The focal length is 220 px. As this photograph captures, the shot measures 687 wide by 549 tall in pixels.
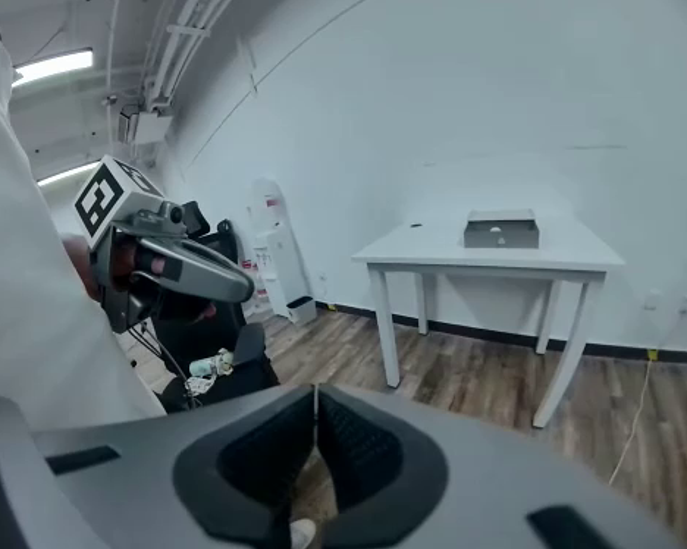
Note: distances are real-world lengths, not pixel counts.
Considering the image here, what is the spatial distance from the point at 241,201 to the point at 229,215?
1.164 ft

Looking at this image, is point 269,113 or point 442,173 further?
point 269,113

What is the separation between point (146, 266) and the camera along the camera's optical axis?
0.144 metres

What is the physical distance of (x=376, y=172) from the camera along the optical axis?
120.5cm

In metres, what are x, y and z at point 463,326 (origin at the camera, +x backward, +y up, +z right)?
(-1.289, -0.316, 0.742)

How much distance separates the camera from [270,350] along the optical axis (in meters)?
1.568

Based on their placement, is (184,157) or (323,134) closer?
(323,134)

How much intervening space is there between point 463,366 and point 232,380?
1143 mm

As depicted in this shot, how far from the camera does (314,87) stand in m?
1.154

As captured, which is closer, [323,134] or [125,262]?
[125,262]

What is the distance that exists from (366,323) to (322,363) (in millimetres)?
473

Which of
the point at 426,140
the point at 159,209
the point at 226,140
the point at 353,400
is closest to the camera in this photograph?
the point at 353,400

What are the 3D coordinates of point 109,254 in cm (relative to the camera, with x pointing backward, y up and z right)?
(-11.9, 1.7, -18.2)

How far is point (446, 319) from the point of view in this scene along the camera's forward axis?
4.400 feet

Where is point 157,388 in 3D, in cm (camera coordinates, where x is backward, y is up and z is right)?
(-132.4, -94.4, -149.6)

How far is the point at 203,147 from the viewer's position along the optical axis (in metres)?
2.097

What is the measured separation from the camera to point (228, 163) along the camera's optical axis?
1949 millimetres

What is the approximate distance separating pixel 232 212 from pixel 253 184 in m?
0.845

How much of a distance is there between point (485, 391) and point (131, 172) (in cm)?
136.5

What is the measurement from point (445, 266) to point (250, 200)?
60.52 inches

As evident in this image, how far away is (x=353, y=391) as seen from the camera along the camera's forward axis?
0.095 m

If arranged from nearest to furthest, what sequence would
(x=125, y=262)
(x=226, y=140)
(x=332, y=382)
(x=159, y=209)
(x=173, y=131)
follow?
(x=125, y=262) → (x=159, y=209) → (x=332, y=382) → (x=226, y=140) → (x=173, y=131)

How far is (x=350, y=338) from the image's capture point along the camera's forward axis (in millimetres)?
1533
